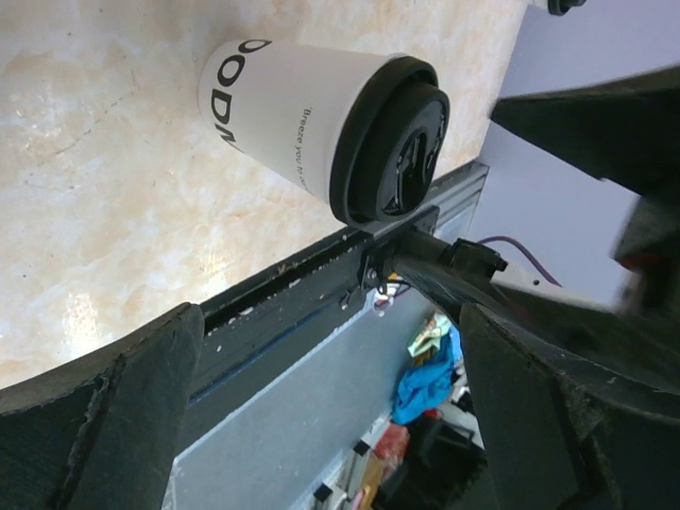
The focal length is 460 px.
[request] How far is the surface at x=262, y=378 from me, looking through this camera? Roughly is fine.
[reply] Roughly 47 cm.
[request] Between the surface at x=7, y=257 and the surface at x=539, y=445, what's closest to the camera?
[reply] Going with the surface at x=539, y=445.
[request] How much farther away does the surface at x=116, y=270 sit than the surface at x=97, y=40? Roughly is fine.
[reply] It's 6 cm deeper.
[request] Could you estimate how far the surface at x=119, y=357 is from the camera? Roughly is fine.
[reply] 10 cm or so.
[request] I'd like the distance from the camera to the surface at x=643, y=239. Roughly is fine.
[reply] Roughly 19 cm from the viewpoint.
